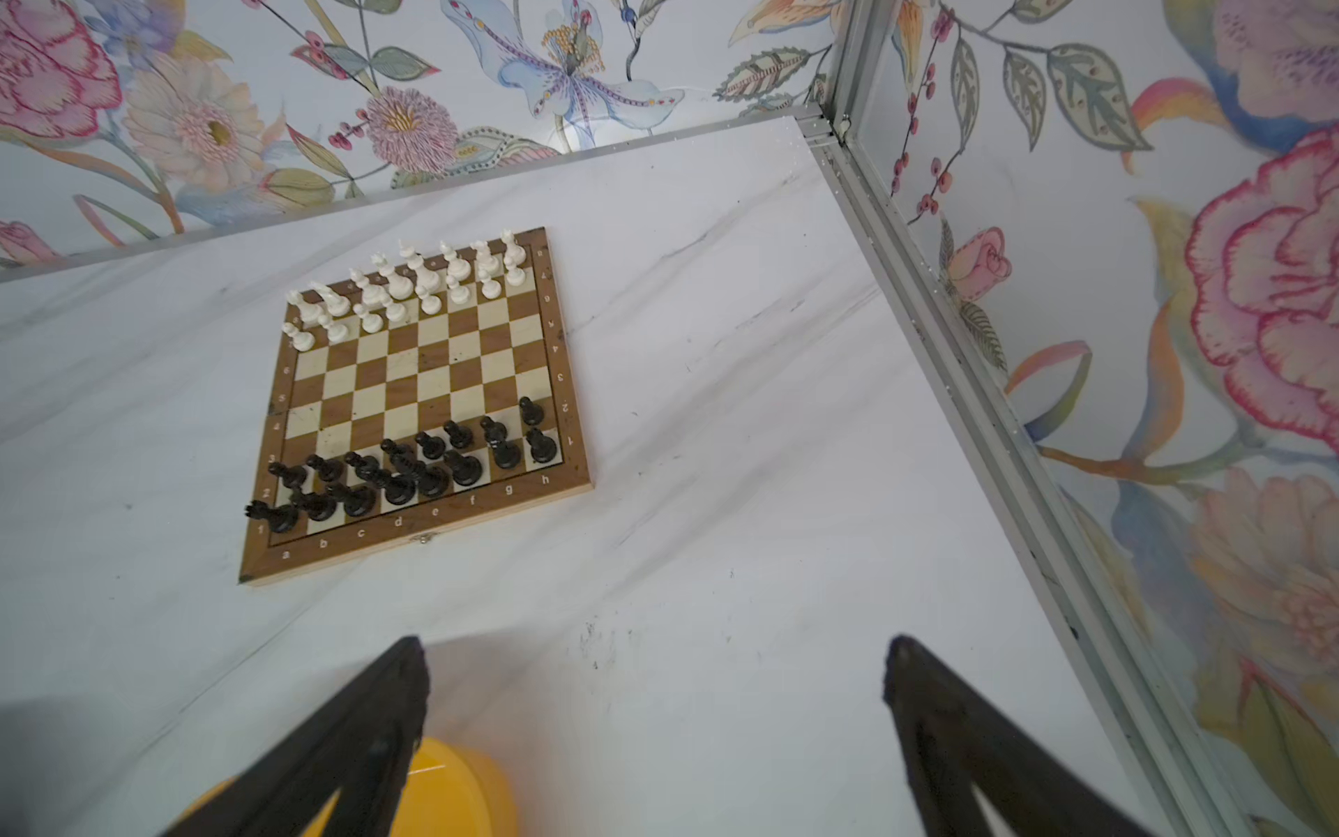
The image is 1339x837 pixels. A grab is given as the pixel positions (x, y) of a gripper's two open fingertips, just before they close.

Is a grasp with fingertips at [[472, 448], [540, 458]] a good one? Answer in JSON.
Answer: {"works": false, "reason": "blocked"}

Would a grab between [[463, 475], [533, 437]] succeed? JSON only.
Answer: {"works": false, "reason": "blocked"}

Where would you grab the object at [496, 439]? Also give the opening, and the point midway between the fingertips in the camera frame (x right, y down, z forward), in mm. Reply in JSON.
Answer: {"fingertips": [[496, 485], [514, 423]], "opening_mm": 43, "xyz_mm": [-101, 37, 323]}

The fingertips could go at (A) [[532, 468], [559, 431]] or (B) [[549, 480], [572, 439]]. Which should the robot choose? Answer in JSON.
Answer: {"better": "A", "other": "slips"}

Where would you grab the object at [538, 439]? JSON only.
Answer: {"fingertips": [[540, 474], [548, 422]]}

